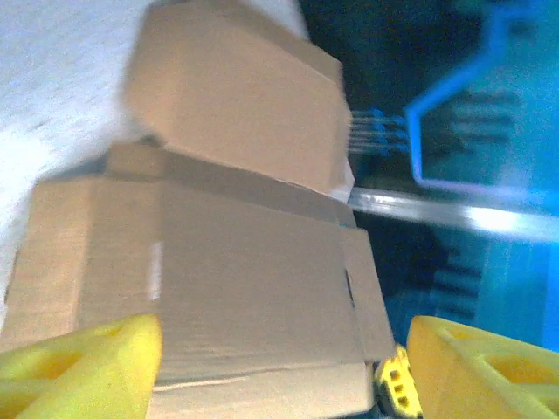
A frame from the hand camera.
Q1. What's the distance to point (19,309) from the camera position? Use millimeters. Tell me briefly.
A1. Somewhere near 197 millimetres.

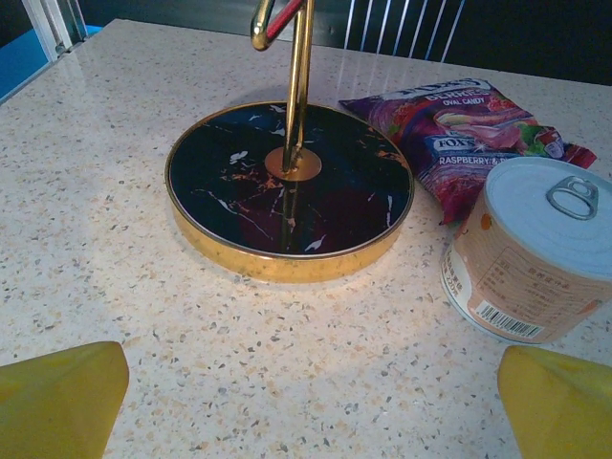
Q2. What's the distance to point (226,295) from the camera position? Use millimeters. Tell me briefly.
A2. Somewhere near 191 millimetres.

